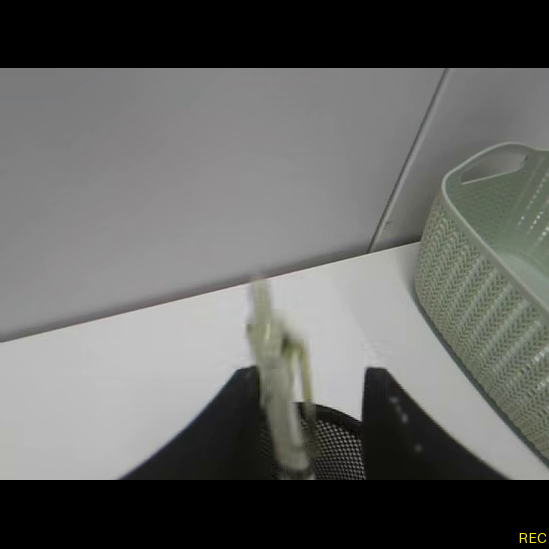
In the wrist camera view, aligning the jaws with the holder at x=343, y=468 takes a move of 13 millimeters to the right and 50 millimeters down.
